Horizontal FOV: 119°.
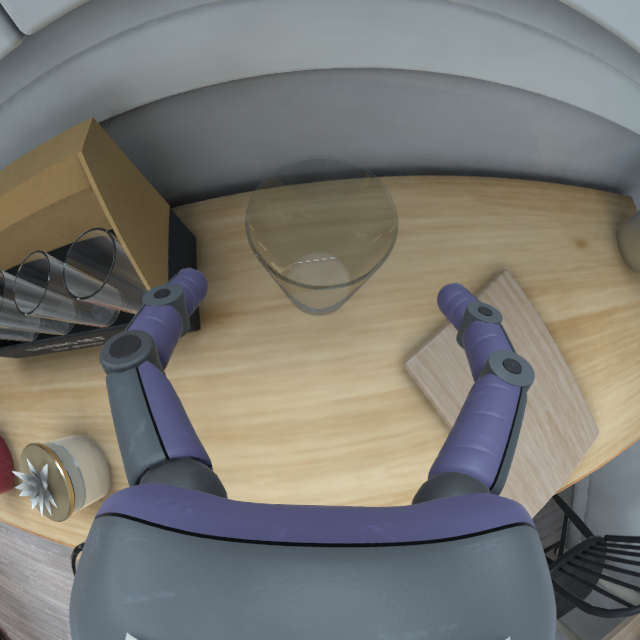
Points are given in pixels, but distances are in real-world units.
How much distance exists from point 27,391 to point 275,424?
1.130ft

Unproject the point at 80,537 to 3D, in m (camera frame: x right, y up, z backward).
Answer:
(-0.311, -0.282, -0.241)

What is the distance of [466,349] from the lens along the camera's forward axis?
0.350ft

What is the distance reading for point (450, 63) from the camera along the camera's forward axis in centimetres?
15.6

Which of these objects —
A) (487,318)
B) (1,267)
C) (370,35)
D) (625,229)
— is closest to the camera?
(487,318)

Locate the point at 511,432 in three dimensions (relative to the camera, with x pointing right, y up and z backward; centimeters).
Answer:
(4.8, -2.8, -6.4)

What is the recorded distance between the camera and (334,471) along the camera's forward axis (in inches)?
10.55

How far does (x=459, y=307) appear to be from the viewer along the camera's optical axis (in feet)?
0.40

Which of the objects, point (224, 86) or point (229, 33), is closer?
point (229, 33)

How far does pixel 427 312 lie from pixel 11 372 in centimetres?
54.2

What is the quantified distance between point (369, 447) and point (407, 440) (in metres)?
0.04

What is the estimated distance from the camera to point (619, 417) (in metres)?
0.28

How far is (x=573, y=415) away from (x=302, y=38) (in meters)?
0.44

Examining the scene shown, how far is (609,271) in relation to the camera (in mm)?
308

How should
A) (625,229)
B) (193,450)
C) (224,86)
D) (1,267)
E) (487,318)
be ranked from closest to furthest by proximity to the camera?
1. (193,450)
2. (487,318)
3. (224,86)
4. (1,267)
5. (625,229)

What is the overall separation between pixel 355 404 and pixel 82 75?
0.34 metres

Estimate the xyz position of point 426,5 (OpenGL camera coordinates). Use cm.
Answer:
(6.4, 19.0, -10.8)

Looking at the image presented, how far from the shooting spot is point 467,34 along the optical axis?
0.13 meters

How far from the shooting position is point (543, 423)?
26.3 centimetres

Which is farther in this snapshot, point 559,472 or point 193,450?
point 559,472

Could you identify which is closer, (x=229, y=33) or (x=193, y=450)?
(x=193, y=450)

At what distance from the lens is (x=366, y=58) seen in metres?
0.15

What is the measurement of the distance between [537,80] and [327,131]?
0.20 m
